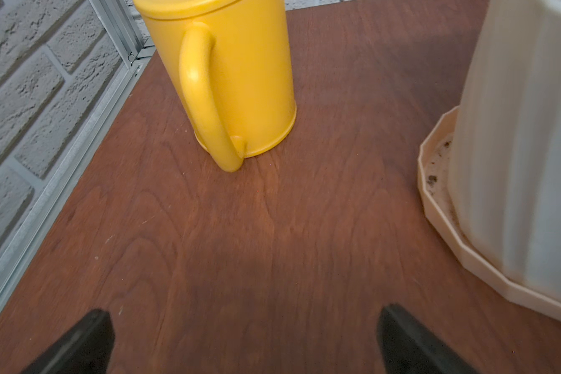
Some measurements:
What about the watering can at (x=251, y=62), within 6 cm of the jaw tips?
Nope
